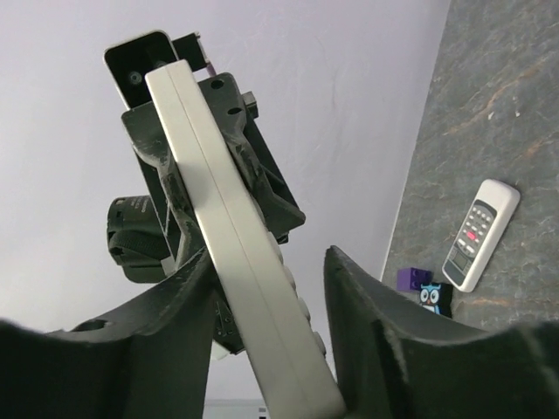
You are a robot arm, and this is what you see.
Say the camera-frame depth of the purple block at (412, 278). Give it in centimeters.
53.6 centimeters

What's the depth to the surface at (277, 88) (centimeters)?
70.5 centimeters

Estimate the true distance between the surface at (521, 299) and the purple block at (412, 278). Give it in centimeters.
16.5 centimeters

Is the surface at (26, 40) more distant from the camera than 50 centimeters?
yes

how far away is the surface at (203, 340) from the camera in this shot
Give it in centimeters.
11.2 centimeters

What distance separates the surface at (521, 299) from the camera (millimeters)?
381 millimeters

